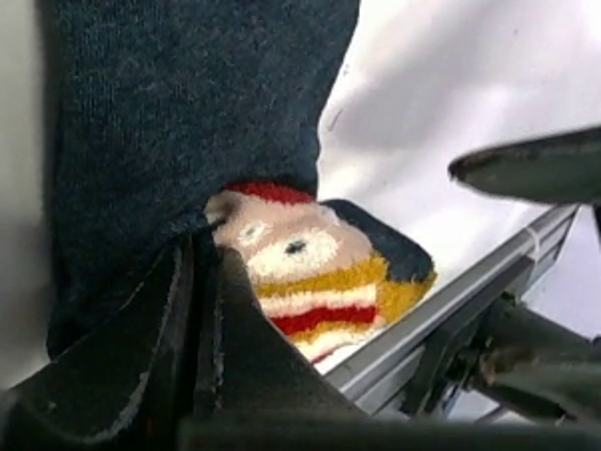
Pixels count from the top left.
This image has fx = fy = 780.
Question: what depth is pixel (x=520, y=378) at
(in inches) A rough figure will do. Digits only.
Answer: 7

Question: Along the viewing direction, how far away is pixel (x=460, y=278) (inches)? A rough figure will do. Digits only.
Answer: 18

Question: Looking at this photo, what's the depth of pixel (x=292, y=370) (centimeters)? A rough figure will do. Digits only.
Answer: 9

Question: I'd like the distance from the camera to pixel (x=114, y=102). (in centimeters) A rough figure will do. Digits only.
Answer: 12

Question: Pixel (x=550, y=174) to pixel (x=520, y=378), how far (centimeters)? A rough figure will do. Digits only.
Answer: 5

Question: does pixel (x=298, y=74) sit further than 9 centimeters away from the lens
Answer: Yes.

